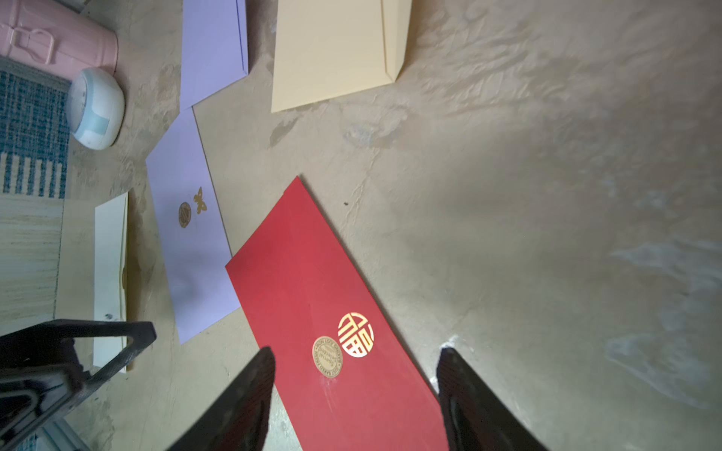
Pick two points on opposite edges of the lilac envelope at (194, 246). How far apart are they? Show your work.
Actual span ~ 22.0 cm
Endpoints: (171, 124), (210, 325)
Span in pixels = sqrt((210 - 171)**2 + (325 - 124)**2) = 205 px
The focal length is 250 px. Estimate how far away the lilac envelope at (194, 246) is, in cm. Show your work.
Distance = focal length * actual span / span in pixels = 250 * 22.0 / 205 = 26.8 cm
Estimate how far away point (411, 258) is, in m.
0.151
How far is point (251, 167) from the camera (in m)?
0.225
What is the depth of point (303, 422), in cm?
18.2
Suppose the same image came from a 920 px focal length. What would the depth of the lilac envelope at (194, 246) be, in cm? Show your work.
Distance = focal length * actual span / span in pixels = 920 * 22.0 / 205 = 98.7 cm
